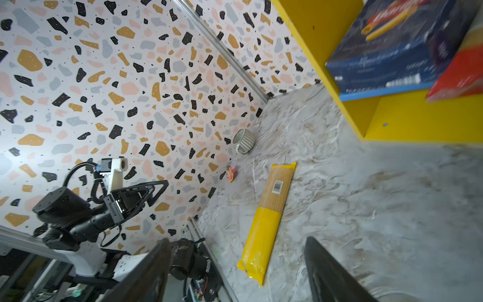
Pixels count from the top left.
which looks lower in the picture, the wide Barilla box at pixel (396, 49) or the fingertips The fingertips.
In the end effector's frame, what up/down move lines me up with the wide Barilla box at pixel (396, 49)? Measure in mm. Up by 97 millimetres.
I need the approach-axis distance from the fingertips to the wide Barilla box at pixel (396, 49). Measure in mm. Around 183 millimetres.
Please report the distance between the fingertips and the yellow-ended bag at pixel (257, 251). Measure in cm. Around 38.4 centimetres.
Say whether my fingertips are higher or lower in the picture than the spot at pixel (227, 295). Higher.
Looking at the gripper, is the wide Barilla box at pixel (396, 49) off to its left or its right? Right.
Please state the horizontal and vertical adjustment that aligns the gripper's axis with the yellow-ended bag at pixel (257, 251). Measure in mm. Right by 54 millimetres / down by 317 millimetres.
